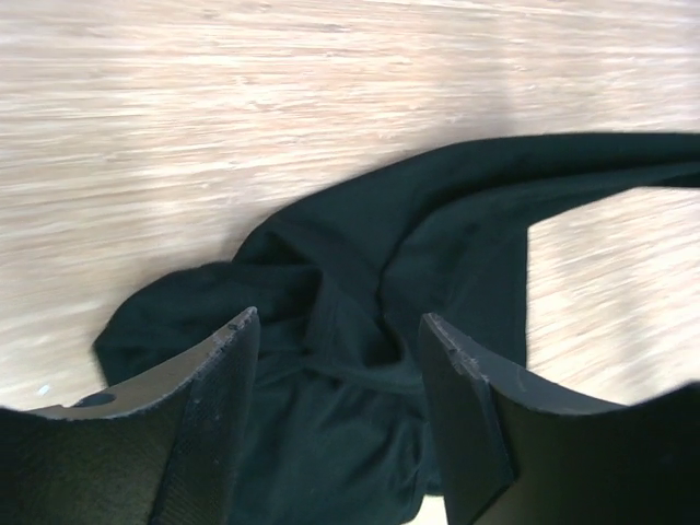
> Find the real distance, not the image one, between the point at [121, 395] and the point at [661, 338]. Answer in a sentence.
distance from the point at [121, 395] to the point at [661, 338] is roughly 56.9 centimetres
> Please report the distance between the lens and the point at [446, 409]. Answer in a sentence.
Measured from the camera, the point at [446, 409] is 11.0 centimetres away.
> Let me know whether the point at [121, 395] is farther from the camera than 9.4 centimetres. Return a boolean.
False
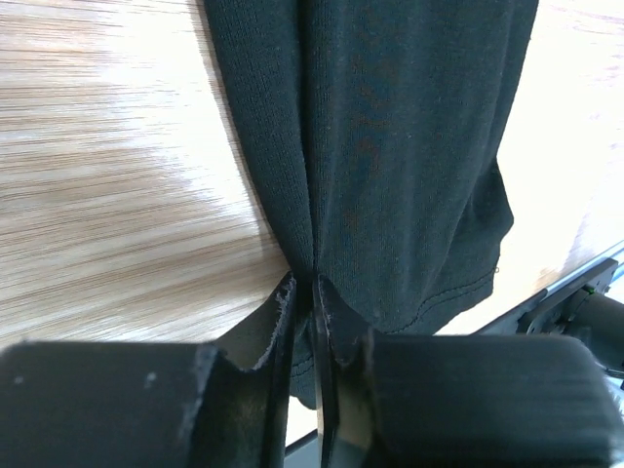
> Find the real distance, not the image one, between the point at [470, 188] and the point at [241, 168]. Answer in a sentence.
distance from the point at [470, 188] to the point at [241, 168] is roughly 13.2 centimetres
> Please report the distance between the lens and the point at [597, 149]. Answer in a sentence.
Measured from the camera, the point at [597, 149] is 29.1 centimetres away.
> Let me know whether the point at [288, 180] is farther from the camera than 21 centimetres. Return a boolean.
False
